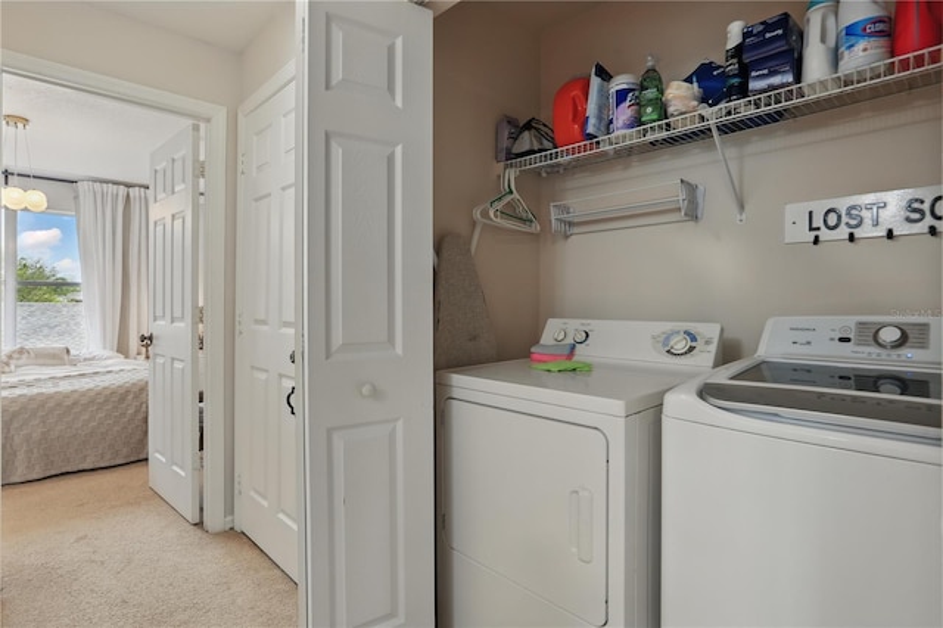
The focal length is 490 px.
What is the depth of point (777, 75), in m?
1.365
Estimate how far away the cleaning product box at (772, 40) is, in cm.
136.4
